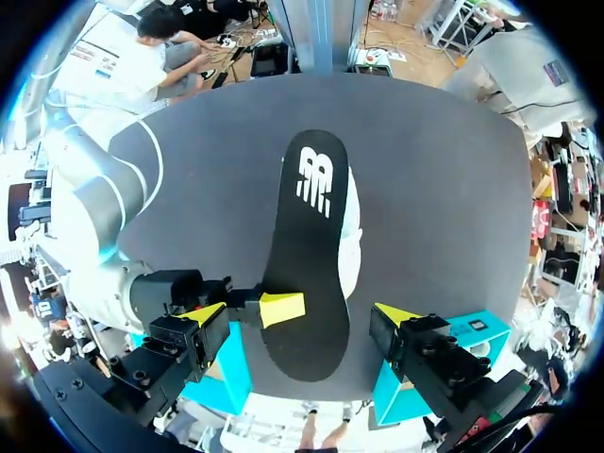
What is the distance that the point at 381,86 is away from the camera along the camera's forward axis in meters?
0.37

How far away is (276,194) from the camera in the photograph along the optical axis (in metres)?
0.43

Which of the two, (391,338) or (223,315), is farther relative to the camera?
(223,315)

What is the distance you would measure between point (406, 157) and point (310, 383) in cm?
68.1

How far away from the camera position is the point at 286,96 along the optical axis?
1.322ft

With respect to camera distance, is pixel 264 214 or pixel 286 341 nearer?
pixel 286 341

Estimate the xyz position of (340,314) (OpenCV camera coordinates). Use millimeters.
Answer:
(36, 77, 170)

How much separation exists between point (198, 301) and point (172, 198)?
1.447ft

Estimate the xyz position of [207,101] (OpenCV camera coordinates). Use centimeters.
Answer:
(-26.0, -36.1, 42.6)

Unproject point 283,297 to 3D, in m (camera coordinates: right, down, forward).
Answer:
(-0.015, 0.058, 0.165)

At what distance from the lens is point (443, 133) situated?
36.4 cm

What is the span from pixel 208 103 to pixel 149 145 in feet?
0.81

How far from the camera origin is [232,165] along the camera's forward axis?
439mm

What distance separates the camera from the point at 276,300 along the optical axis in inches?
6.32

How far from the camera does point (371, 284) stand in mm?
431

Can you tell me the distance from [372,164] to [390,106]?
16.7cm

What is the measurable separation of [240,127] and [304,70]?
2.034 feet

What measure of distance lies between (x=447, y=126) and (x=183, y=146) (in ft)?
2.34

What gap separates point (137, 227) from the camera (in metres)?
0.50

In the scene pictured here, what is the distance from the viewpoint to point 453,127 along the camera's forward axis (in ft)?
1.17

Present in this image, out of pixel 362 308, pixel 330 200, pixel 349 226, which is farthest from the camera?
pixel 362 308

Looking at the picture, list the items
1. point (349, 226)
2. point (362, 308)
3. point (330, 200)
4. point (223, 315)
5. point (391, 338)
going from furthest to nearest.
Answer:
1. point (362, 308)
2. point (349, 226)
3. point (330, 200)
4. point (223, 315)
5. point (391, 338)

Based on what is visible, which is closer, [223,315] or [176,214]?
[223,315]
